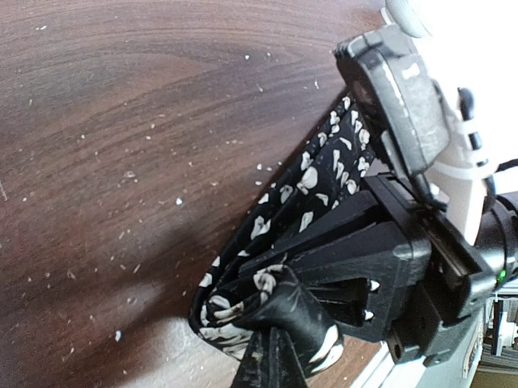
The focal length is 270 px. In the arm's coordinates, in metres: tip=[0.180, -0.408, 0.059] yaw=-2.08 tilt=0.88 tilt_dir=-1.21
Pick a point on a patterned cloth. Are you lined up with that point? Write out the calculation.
Patterned cloth: at (242, 312)
Spot straight below the gripper: (213, 316)
Offset right in the image ≈ -0.009 m (measured in the arm's xy plane; from this camera angle, the point appears right of the landing spot)
Offset up in the image ≈ 0.011 m
Image right, in the arm's axes = (cos(yaw), sin(yaw)) = (cos(-2.08), sin(-2.08)) = (-0.487, -0.873)
Image up, in the arm's axes = (-sin(yaw), cos(yaw)) = (0.873, -0.487)
Move = offset right · image right + offset up · image up = -0.009 · (-0.487, -0.873) + 0.011 · (0.873, -0.487) = (0.014, 0.002) m
Goal = tip + move = (0.180, -0.408) + (0.014, 0.002) = (0.194, -0.406) m
Distance to move = √(0.014² + 0.002²) = 0.014 m
Lined up (within 0.02 m)? 0.014 < 0.02, so yes
